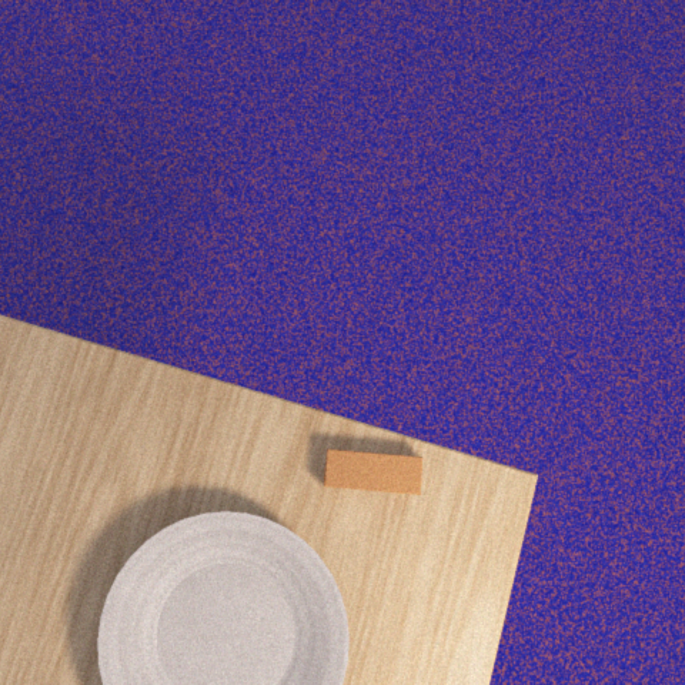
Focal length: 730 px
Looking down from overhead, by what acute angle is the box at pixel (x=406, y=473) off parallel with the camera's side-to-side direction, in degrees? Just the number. 4
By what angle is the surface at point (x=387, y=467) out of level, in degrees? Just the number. 0
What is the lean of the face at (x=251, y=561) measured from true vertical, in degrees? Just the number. 70
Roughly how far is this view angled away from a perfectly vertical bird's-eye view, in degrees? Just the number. 11
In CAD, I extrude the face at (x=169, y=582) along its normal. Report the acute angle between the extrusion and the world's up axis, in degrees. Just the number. 21
